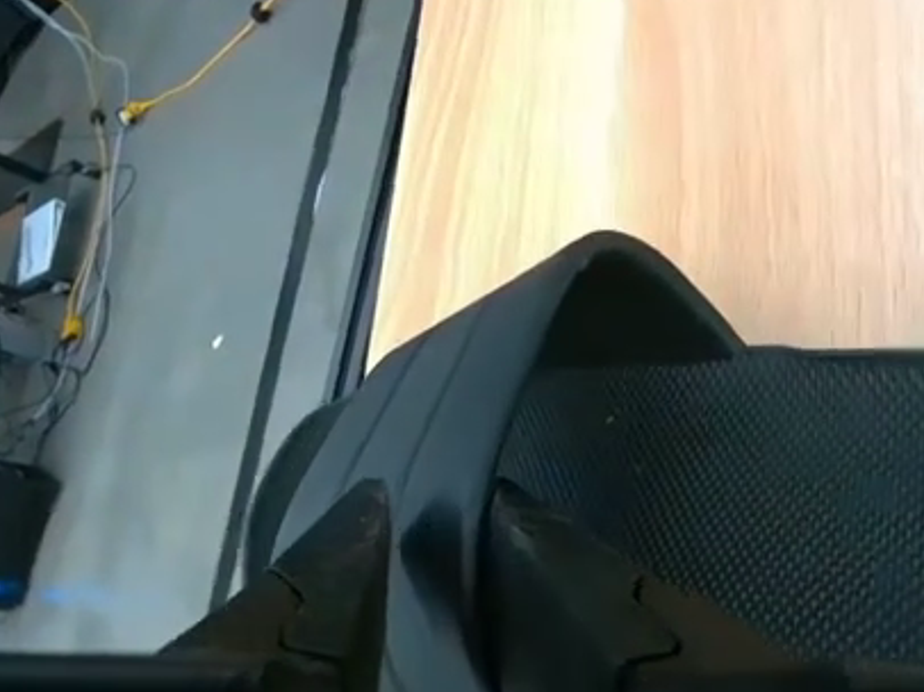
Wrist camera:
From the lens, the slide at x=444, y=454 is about 0.10 m away.
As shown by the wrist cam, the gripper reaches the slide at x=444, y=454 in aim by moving up.
